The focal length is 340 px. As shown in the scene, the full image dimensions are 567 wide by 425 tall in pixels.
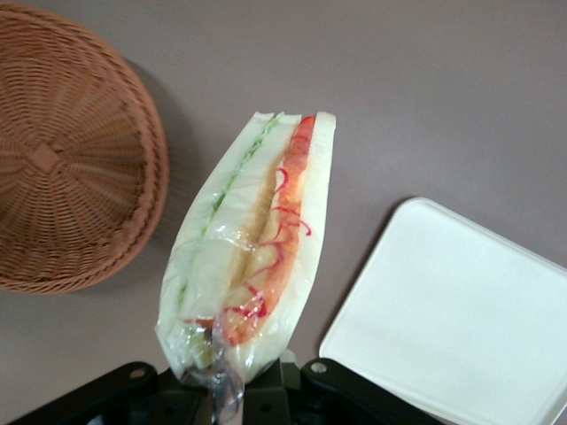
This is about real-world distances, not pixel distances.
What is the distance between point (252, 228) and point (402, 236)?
342mm

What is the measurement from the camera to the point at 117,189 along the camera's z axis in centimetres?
40.4

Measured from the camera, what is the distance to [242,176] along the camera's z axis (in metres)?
0.159

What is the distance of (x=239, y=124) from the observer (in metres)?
0.408

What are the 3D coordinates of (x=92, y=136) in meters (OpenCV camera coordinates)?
(-0.221, -0.092, 0.390)

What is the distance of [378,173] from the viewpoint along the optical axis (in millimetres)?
427

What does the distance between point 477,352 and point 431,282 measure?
13.0cm

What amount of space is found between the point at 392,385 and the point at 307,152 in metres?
0.438

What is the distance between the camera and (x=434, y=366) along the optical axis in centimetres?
48.2

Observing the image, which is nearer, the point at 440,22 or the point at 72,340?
the point at 440,22

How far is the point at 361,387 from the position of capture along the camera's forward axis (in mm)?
99

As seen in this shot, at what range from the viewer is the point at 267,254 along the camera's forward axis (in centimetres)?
13.6

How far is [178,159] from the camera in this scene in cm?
41.2

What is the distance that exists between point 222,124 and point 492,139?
0.331 metres

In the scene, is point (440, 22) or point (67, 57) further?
point (440, 22)

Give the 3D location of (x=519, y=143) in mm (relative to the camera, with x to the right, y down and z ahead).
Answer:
(292, -92, 426)

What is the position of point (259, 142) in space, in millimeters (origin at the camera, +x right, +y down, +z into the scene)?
(-14, -39, 181)

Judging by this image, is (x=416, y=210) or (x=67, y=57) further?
(x=416, y=210)

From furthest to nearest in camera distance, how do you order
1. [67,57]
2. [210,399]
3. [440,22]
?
1. [440,22]
2. [67,57]
3. [210,399]

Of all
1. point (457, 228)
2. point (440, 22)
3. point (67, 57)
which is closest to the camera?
point (67, 57)

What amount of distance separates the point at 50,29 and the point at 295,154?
1.038 feet

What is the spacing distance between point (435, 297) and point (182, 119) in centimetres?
39.7

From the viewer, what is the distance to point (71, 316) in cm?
44.7
